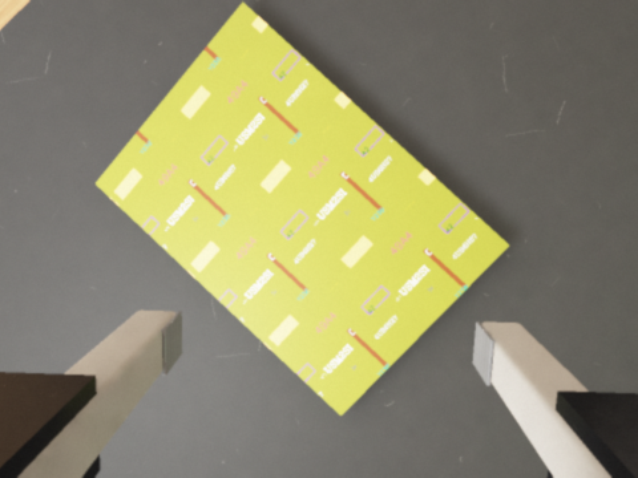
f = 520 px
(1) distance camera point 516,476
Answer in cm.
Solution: 35.9 cm
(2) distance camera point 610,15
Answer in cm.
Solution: 32.6 cm
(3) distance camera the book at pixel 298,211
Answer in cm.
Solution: 35.2 cm
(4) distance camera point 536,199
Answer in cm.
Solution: 34.2 cm
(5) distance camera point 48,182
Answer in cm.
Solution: 39.3 cm
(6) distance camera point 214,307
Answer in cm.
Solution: 38.2 cm
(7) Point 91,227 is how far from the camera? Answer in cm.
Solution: 39.1 cm
